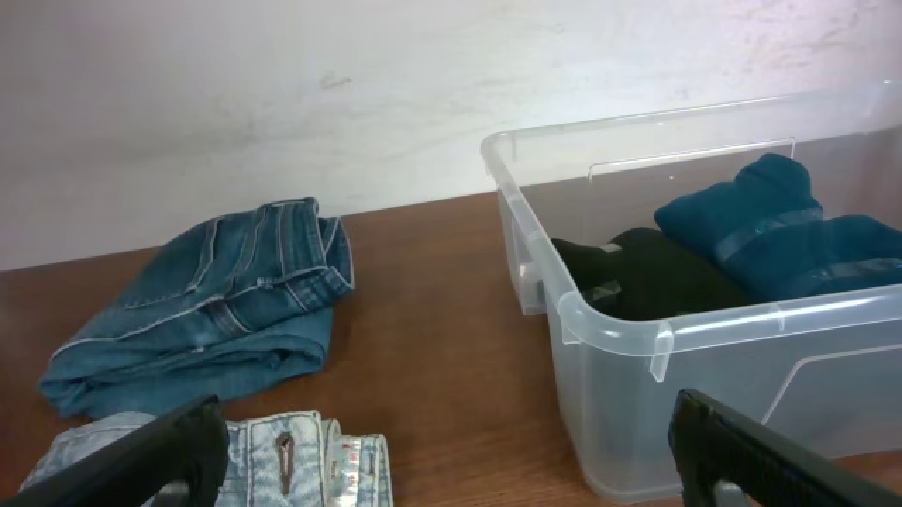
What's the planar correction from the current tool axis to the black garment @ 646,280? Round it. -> Right by 0.13 meters; down by 0.08 meters.
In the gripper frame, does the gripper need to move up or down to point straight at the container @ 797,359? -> Down.
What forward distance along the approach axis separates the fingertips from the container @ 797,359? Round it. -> About 0.08 meters.
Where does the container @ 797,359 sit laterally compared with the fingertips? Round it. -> Right by 0.14 meters.
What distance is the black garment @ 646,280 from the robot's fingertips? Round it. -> About 0.25 meters.
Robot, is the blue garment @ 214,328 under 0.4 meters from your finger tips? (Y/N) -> Y.
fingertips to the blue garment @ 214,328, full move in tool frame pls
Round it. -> Left by 0.18 meters; down by 0.13 meters; forward by 0.21 meters.
